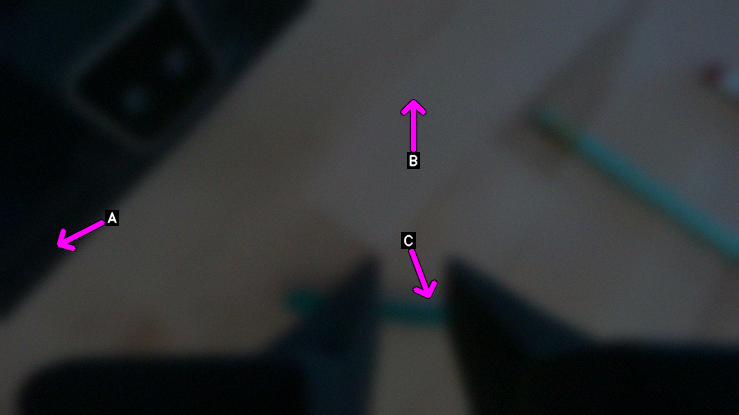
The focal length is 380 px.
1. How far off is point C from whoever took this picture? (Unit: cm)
14.6 cm.
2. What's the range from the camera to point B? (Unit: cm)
16.2 cm.
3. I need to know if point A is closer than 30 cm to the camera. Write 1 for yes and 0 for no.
1
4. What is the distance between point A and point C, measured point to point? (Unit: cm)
13.8 cm.
